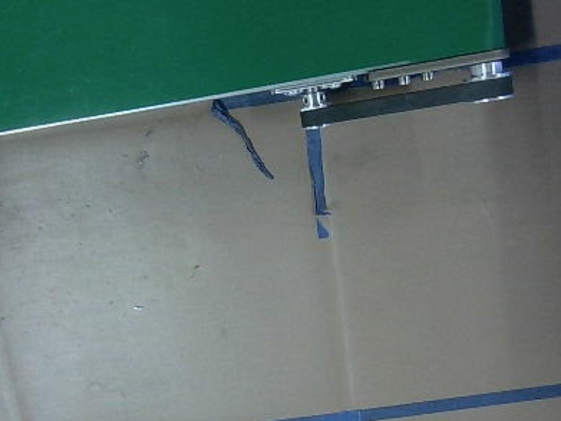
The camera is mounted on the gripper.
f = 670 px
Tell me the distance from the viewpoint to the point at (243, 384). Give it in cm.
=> 48.8 cm
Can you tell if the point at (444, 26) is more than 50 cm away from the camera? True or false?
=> false
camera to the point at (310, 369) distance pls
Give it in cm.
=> 48.5 cm
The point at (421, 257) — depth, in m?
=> 0.469 m
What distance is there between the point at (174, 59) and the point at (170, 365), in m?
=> 0.226 m
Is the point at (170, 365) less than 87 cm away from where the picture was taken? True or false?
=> true
